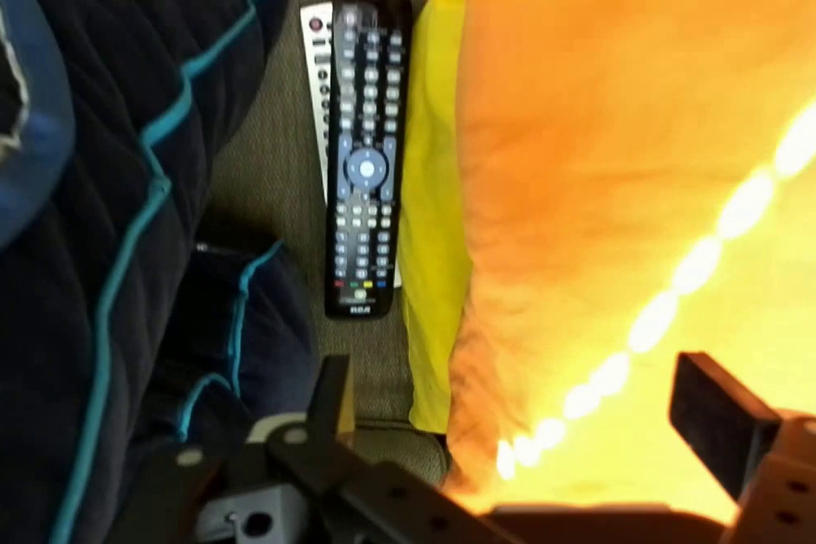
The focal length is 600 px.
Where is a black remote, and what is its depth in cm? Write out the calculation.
Position in the image: (371, 23)
Endpoints: (327, 157), (401, 160)
Size in the image = sqrt((401 - 327)^2 + (160 - 157)^2) = 74 px
True size: about 4.7 cm
Distance = focal length * true size / size in the image = 600 * 4.7 / 74 = 38.1 cm
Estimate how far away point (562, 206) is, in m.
0.235
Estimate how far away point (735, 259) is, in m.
0.225
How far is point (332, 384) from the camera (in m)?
0.138
